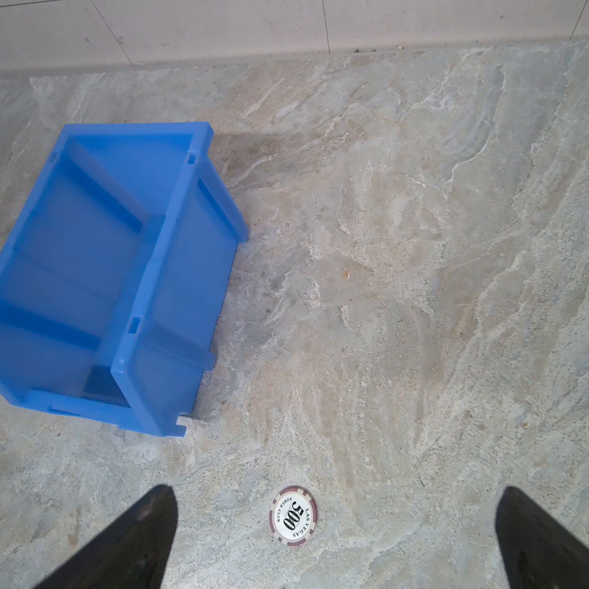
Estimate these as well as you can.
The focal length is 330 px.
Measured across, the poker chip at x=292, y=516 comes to 4.1 centimeters.
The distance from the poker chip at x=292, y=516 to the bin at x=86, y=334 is 27.1 centimeters.
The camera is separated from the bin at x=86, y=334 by 34.4 centimeters.
